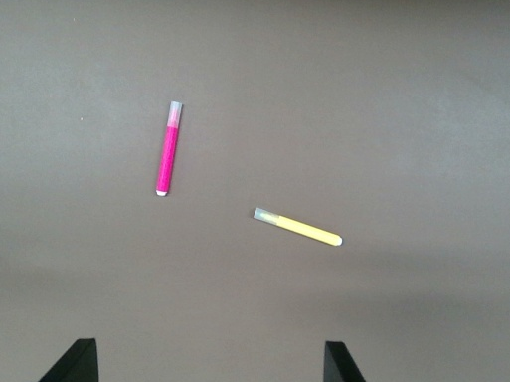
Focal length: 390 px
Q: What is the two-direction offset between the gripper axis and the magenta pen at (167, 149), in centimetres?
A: Go 9.0 centimetres left and 10.1 centimetres up.
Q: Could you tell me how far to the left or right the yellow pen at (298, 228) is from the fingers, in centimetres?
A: My estimate is 9.8 centimetres right.
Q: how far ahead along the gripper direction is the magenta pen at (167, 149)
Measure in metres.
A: Roughly 0.398 metres ahead of the tips.
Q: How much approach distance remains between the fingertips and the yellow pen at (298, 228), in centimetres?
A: I'd say 39.8 centimetres.
